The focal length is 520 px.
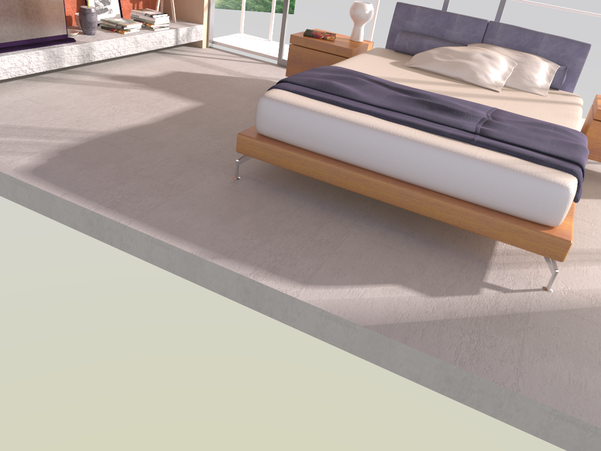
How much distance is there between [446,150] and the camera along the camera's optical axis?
8.98 ft

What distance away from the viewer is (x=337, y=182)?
303cm

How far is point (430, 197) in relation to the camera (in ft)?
9.22

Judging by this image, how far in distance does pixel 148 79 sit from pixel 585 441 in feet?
14.5

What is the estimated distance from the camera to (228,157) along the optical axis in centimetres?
363

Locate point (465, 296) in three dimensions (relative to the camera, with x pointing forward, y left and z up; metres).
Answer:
(2.59, -0.82, -0.35)

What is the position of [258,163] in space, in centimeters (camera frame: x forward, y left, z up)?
(361, 29, 43)

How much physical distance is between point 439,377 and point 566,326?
0.75m

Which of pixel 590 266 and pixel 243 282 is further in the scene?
pixel 590 266

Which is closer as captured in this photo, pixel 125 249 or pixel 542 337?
pixel 542 337

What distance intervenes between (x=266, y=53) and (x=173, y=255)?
13.5 ft

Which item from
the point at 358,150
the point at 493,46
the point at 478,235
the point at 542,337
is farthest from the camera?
the point at 493,46

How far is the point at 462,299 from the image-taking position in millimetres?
2563

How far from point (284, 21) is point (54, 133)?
313 cm

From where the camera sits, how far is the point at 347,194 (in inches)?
133

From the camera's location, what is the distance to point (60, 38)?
14.9 feet

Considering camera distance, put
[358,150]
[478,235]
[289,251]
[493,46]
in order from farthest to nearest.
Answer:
[493,46], [478,235], [358,150], [289,251]

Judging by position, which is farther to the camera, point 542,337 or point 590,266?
point 590,266

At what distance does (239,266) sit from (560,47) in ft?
11.3

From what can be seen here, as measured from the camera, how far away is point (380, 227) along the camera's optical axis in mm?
3068

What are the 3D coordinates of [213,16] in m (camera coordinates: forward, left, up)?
(6.17, 1.03, 2.48)

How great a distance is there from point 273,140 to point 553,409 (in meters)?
2.06

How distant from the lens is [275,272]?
254cm
